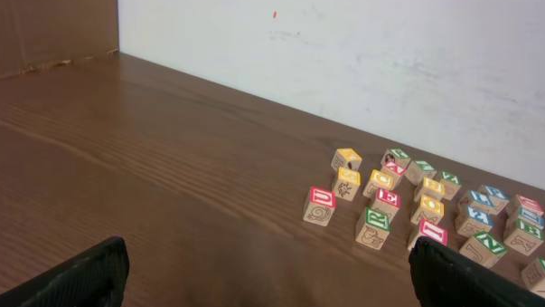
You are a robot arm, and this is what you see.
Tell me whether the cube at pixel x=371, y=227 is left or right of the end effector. right
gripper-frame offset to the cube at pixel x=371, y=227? 11.6 cm right, then 14.6 cm down, then 18.2 cm forward
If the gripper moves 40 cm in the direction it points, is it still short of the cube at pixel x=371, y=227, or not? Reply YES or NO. NO
